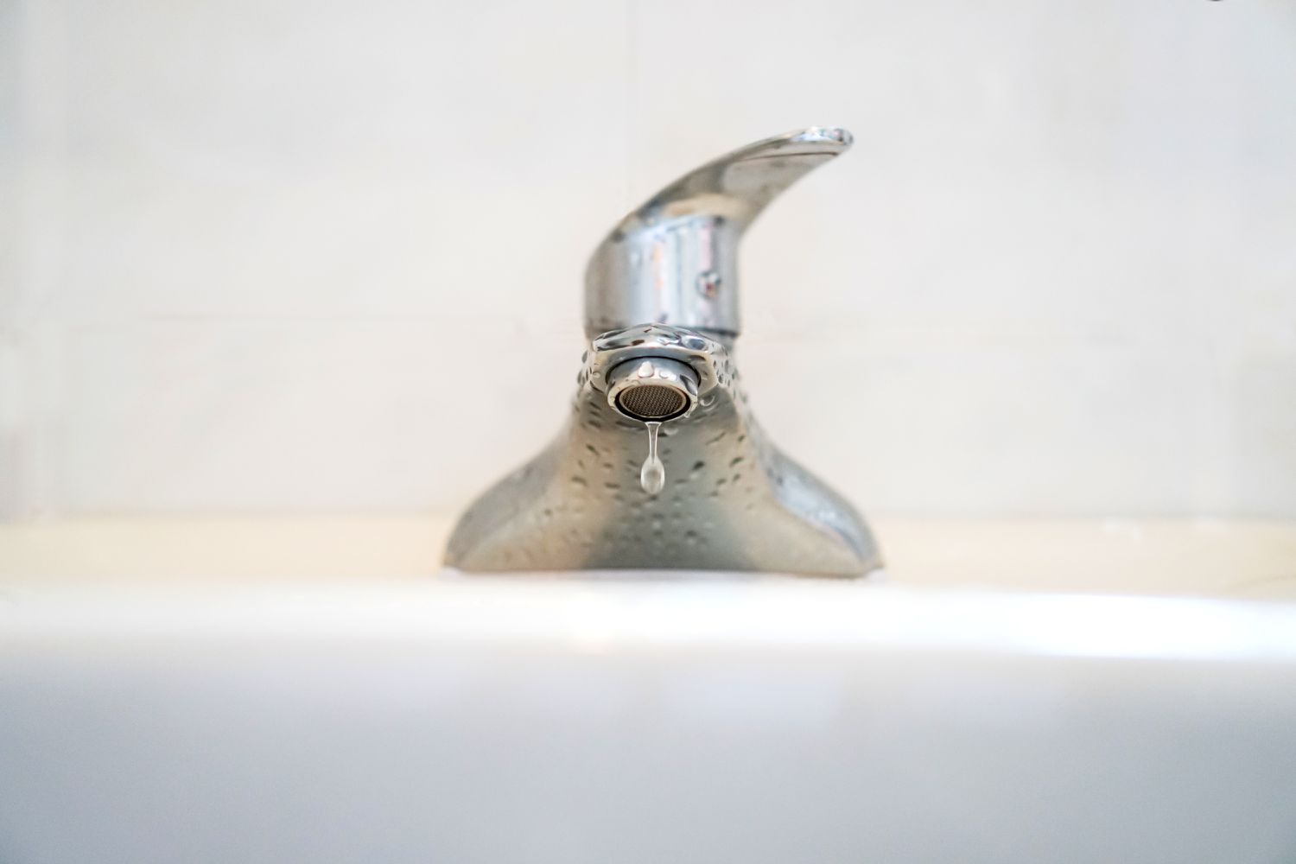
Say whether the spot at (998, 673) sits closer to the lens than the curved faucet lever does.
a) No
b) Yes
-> b) Yes
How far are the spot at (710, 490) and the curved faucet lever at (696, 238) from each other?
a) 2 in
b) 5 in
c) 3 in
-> c) 3 in
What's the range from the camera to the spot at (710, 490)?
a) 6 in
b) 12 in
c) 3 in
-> b) 12 in
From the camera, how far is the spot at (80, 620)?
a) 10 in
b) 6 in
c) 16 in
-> a) 10 in
